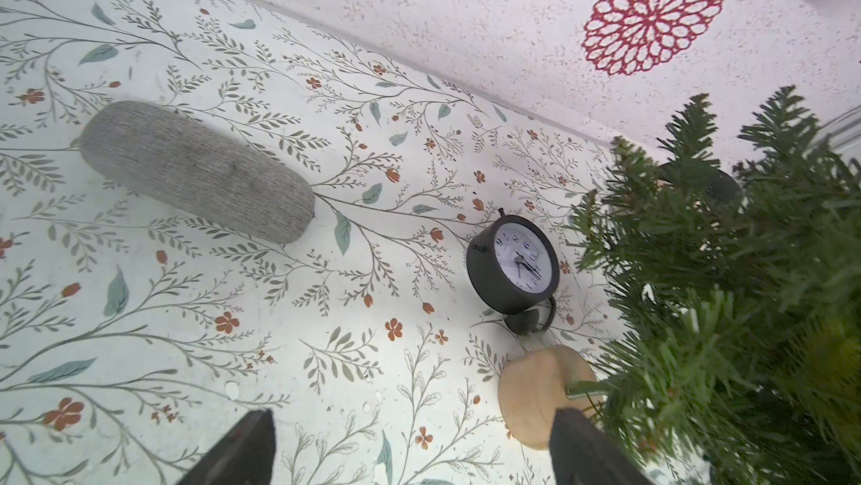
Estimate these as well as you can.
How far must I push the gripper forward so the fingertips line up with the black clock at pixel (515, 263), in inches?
9.0 in more.
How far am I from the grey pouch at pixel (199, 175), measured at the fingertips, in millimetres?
That's about 243 mm.
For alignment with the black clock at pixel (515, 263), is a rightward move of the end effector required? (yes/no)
Yes.
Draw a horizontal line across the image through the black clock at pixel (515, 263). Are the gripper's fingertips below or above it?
In the image, the gripper's fingertips are below the black clock at pixel (515, 263).
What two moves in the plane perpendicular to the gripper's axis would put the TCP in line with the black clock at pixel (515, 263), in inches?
It's 3.4 in right and 4.1 in down in the gripper's frame.
